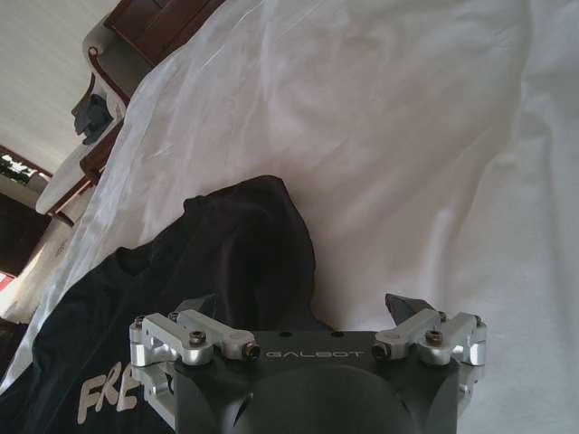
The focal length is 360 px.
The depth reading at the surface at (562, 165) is 20 centimeters.
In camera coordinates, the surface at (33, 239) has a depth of 436 centimeters.
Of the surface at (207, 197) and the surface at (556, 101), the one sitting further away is the surface at (207, 197).
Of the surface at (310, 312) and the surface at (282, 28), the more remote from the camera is the surface at (282, 28).
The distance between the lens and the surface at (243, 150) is 50 centimeters.
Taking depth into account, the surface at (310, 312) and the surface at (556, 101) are 22 centimeters apart.
